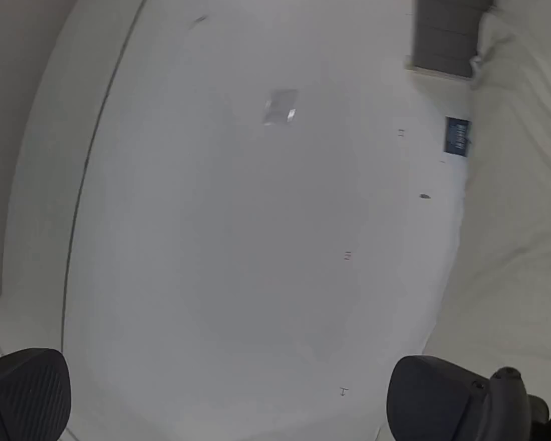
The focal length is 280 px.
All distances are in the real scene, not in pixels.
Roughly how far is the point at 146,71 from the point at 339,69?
5.016 feet

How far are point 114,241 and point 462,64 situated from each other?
2.418m

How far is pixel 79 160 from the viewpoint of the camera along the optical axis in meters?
2.185

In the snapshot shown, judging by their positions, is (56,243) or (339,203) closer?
(339,203)

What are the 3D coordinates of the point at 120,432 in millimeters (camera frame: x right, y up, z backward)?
(-1334, -1974, -1848)

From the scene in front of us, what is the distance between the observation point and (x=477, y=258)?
0.749 m

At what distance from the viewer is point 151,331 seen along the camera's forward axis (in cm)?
171.4

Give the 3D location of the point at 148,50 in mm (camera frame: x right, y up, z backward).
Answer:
(-1015, 1436, -1931)

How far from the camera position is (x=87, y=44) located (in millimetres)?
2418

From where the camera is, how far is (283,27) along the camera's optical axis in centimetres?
145.3

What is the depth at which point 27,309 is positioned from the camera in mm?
2591

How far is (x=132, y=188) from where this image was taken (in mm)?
1854

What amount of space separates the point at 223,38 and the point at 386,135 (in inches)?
48.38

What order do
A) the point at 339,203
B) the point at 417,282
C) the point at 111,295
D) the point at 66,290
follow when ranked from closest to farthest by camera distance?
the point at 417,282 < the point at 339,203 < the point at 111,295 < the point at 66,290

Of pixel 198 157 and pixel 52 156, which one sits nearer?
pixel 198 157

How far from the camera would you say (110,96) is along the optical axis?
2093mm

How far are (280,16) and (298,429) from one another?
2407mm

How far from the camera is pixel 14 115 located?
2369 mm

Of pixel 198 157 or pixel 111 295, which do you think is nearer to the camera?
pixel 198 157

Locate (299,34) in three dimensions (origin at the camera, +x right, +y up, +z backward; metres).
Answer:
(0.170, 1.061, -1.414)

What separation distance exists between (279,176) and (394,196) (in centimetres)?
56.8

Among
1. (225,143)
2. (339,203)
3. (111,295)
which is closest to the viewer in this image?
(339,203)

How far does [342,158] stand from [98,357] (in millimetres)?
2466
